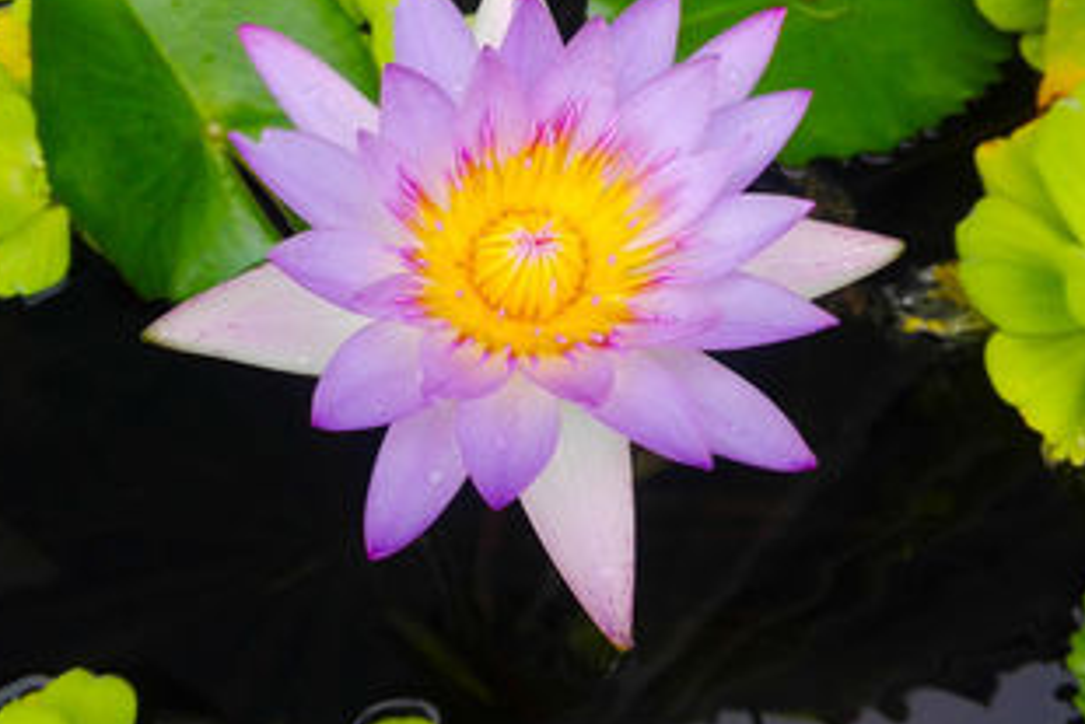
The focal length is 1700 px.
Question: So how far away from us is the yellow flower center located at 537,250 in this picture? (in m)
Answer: 0.238 m

